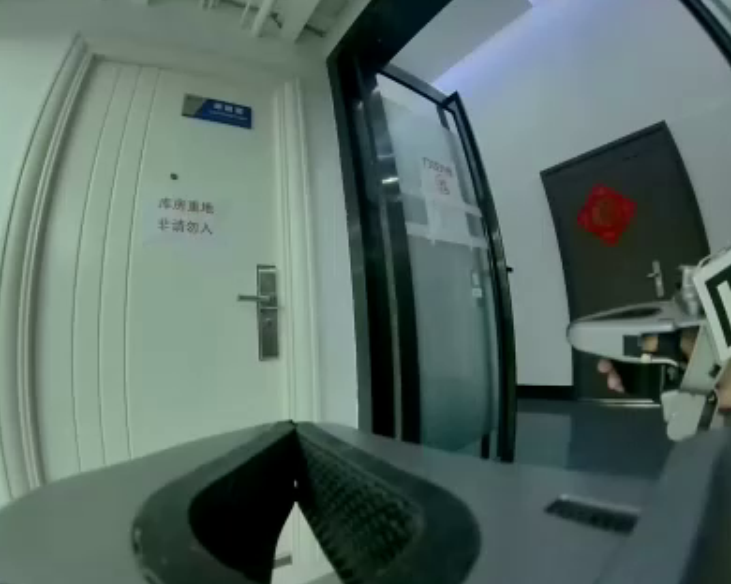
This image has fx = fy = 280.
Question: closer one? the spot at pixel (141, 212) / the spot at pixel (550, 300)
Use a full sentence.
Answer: Checking the spot at pixel (141, 212) against the spot at pixel (550, 300), the one with less depth is the spot at pixel (141, 212).

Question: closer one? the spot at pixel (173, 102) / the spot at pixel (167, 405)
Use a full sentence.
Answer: Checking the spot at pixel (173, 102) against the spot at pixel (167, 405), the one with less depth is the spot at pixel (167, 405).

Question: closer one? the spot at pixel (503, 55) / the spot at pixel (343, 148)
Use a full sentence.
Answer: Checking the spot at pixel (503, 55) against the spot at pixel (343, 148), the one with less depth is the spot at pixel (343, 148).

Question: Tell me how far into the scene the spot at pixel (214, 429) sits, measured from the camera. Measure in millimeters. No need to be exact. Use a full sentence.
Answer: The scene depth at the spot at pixel (214, 429) is 765 mm.

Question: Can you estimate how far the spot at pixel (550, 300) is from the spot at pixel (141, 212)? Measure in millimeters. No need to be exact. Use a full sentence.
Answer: The real-world distance between the spot at pixel (141, 212) and the spot at pixel (550, 300) is approximately 4437 mm.

